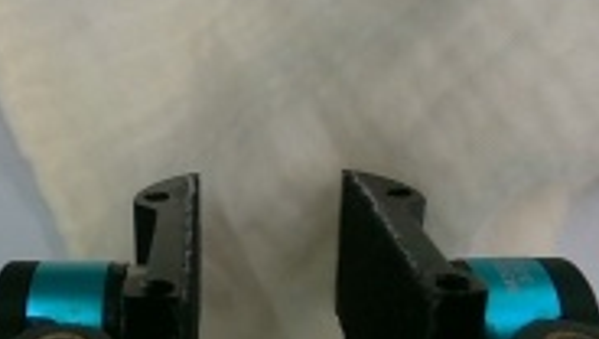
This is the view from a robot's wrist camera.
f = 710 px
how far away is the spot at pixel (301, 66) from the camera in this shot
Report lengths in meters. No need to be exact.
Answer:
0.13 meters
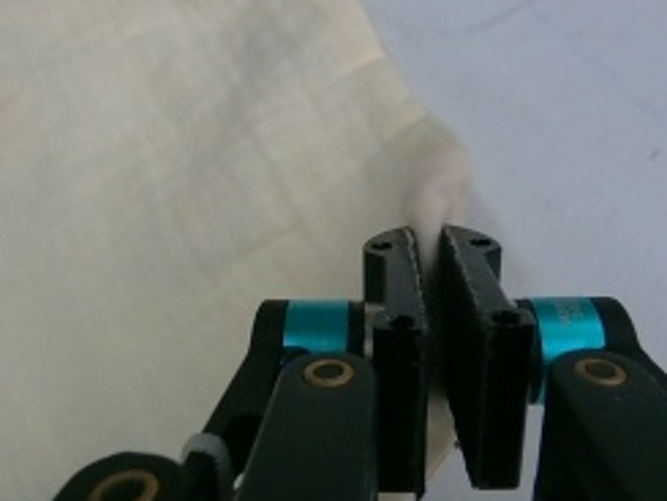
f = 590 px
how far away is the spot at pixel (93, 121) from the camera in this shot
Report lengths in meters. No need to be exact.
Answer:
0.16 meters
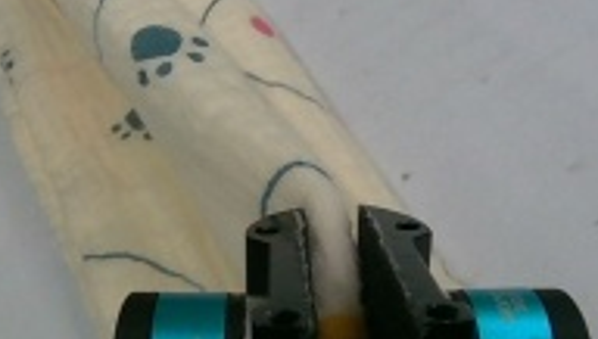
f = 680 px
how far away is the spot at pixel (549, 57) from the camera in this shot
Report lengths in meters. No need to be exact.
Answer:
0.18 meters
